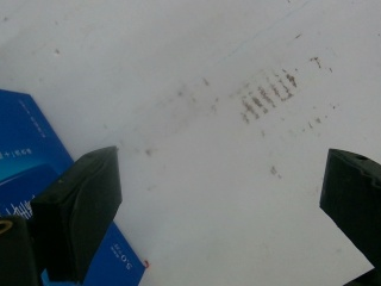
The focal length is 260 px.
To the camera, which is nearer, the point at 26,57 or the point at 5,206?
the point at 5,206

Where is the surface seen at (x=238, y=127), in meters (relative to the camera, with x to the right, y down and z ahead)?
(0.055, -0.018, 0.292)

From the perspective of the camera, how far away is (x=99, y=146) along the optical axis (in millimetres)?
302

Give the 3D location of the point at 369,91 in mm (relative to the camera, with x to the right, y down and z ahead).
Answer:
(199, -58, 282)

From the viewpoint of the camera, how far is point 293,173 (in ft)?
0.96

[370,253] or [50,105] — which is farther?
[50,105]

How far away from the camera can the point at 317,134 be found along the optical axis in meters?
0.29

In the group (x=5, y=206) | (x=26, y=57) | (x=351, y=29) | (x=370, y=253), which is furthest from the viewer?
(x=26, y=57)

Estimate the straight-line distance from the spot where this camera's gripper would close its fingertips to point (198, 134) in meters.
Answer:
0.18

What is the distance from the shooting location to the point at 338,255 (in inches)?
11.73

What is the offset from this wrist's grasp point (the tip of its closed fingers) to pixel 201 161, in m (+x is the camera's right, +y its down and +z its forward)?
(0.002, 0.014, 0.184)

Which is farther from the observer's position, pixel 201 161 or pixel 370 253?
pixel 201 161

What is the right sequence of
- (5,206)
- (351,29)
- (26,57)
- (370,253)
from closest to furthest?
(370,253) < (5,206) < (351,29) < (26,57)

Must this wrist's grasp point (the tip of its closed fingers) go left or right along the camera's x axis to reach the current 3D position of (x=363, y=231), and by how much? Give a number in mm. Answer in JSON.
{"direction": "right", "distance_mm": 41}

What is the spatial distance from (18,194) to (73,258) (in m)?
0.17

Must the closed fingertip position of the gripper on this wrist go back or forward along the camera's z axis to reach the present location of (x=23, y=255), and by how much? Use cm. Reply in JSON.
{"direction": "back", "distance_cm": 5.9}

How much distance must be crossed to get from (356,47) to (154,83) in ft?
0.75

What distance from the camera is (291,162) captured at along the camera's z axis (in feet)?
0.96

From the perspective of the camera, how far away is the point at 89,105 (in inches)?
11.77

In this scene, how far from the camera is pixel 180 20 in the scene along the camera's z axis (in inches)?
11.30

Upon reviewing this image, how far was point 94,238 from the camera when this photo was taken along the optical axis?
79mm

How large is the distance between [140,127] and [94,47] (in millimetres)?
106

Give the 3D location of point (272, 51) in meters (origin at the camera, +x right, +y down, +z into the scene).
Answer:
(0.090, -0.101, 0.284)

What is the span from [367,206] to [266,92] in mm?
229

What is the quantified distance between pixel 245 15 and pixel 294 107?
0.12 metres

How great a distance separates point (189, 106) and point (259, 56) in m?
0.10

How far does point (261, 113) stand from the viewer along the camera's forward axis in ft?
0.95
